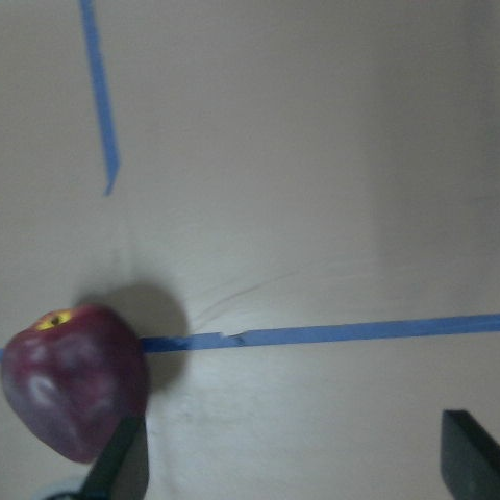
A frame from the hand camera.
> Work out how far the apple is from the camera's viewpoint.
270 millimeters.
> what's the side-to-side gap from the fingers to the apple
It's 113 millimeters left.
